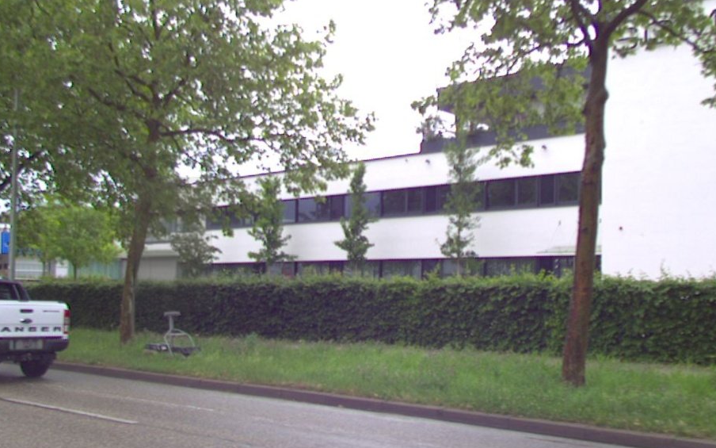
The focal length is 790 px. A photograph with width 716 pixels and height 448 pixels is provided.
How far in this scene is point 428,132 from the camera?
124ft

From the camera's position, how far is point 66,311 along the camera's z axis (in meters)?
12.6

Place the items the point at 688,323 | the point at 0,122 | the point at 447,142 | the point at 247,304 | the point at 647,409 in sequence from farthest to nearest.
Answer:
1. the point at 447,142
2. the point at 247,304
3. the point at 0,122
4. the point at 688,323
5. the point at 647,409

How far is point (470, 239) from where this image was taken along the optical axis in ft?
115

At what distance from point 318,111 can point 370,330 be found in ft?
17.7

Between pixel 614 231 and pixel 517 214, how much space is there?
236 inches

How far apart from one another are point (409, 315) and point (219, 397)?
6.92 meters

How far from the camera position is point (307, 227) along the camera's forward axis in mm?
41879

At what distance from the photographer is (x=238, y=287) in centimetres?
2236

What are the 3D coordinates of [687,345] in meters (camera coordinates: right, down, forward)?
(6.09, 2.17, 14.52)

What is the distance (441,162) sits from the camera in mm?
36430

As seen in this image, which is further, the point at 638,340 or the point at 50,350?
the point at 638,340

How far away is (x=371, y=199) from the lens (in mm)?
37092

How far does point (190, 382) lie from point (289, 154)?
818 cm

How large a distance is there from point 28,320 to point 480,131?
87.3 ft

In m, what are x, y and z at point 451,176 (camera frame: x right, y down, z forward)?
(4.21, -2.08, 36.07)

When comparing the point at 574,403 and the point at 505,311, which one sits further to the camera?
the point at 505,311

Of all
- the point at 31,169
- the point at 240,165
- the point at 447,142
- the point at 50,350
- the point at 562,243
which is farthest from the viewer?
the point at 447,142

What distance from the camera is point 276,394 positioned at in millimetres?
12260

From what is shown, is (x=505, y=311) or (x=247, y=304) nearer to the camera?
(x=505, y=311)

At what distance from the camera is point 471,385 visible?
36.9 feet

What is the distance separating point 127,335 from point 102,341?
526 centimetres

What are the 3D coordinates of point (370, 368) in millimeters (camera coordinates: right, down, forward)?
(208, 2380, 13336)
